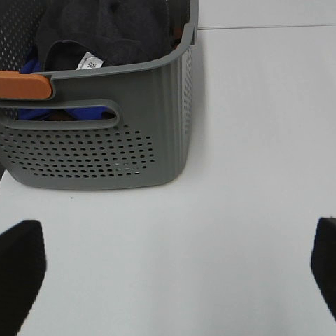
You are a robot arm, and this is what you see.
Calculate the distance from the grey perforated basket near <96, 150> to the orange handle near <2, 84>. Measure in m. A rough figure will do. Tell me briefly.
0.11 meters

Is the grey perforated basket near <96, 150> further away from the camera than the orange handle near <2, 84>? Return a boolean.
true

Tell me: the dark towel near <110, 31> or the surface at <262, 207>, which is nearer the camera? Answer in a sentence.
The surface at <262, 207> is nearer the lens.

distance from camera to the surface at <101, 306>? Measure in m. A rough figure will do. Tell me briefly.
0.36 meters from the camera.

